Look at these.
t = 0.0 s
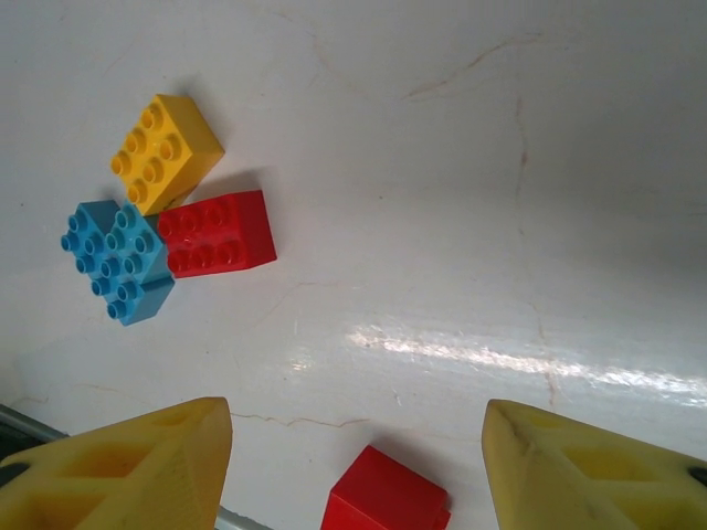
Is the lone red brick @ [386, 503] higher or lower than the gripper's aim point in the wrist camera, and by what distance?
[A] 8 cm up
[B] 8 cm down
B

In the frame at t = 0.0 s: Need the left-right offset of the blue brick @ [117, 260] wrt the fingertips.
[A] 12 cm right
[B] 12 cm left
B

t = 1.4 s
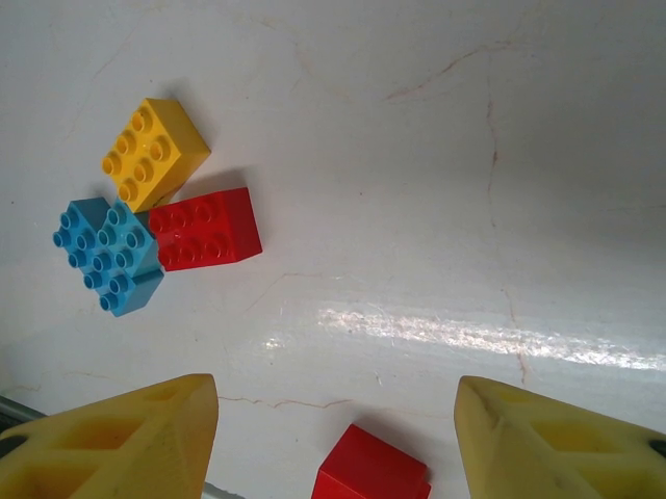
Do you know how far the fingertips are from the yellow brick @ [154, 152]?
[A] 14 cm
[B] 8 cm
A

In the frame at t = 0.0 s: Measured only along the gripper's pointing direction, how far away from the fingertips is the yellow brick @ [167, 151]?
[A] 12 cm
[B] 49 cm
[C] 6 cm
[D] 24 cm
A

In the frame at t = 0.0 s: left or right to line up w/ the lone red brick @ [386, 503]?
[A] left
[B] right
B

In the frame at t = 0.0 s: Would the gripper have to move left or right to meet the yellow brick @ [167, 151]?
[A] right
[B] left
B

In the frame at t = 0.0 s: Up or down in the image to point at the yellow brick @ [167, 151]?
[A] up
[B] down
A

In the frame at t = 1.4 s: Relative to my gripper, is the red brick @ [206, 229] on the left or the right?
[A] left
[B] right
A

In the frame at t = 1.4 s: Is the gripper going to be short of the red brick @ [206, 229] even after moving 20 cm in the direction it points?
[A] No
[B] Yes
A

